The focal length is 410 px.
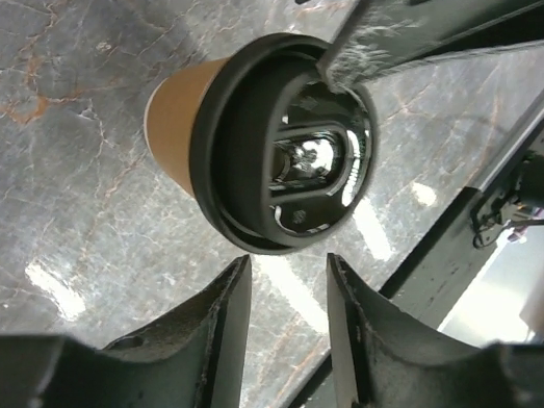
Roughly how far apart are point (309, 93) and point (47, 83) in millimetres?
126

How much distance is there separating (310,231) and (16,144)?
14.0 cm

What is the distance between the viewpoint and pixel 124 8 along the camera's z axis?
0.200 metres

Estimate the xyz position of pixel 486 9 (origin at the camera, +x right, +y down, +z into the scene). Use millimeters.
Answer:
(63, -57, 117)

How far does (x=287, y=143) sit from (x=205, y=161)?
0.029 m

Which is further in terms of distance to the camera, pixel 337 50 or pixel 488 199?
pixel 488 199

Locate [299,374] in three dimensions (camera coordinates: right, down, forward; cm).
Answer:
(2.4, 15.0, 35.5)

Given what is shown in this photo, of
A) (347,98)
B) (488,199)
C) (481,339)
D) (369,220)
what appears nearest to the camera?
(347,98)

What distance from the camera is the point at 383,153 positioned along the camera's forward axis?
33.9 cm

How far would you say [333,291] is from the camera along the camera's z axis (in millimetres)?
121

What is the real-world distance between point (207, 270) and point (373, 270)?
17.5 centimetres

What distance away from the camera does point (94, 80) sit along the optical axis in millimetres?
201

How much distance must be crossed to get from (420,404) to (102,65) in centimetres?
20.5

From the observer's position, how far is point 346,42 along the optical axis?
12.1cm

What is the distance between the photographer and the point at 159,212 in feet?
0.785

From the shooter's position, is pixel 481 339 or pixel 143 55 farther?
pixel 481 339

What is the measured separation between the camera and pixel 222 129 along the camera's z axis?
140mm

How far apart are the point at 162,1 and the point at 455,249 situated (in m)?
0.390

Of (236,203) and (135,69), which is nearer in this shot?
(236,203)

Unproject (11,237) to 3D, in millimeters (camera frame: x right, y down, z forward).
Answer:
(-124, 16, 199)

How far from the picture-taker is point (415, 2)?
0.112 metres

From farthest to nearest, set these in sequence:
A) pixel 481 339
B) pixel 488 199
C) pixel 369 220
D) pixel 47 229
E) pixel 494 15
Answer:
pixel 481 339
pixel 488 199
pixel 369 220
pixel 47 229
pixel 494 15

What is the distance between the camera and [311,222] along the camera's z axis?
16.2cm
